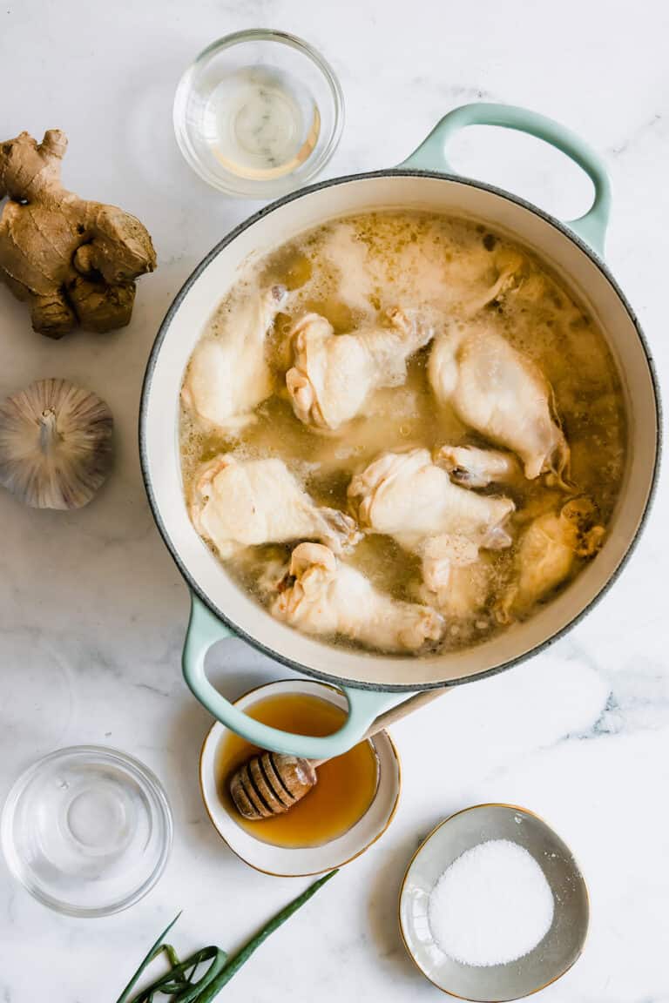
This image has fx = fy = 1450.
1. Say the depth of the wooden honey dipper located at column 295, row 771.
31.1 inches.
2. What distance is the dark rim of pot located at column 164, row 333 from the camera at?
27.0 inches.
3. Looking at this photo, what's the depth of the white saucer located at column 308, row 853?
31.5 inches.
